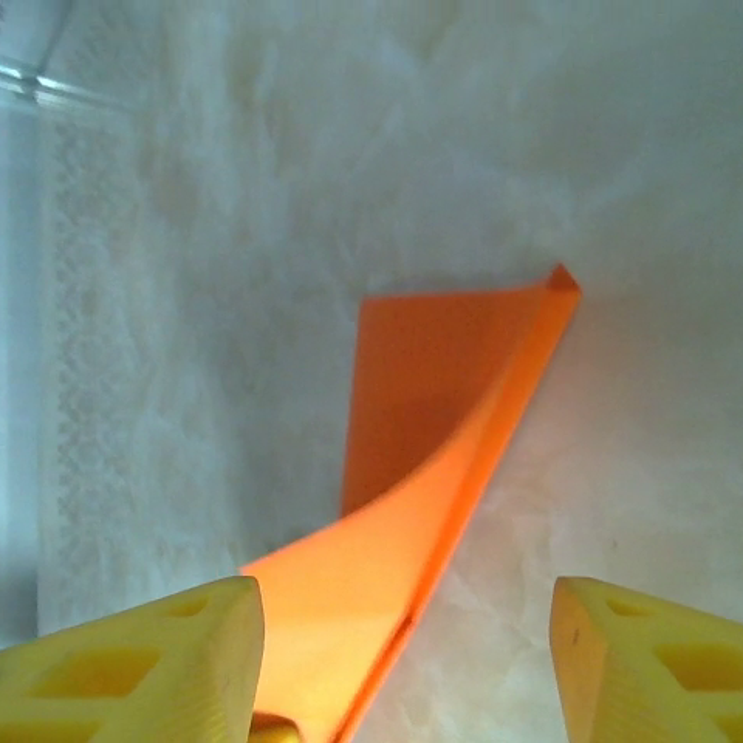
**Question:** Distance from the jaw tips to the paper near <435, 403> along the approach axis, in meters? Leave out the unit.
**Answer:** 0.088

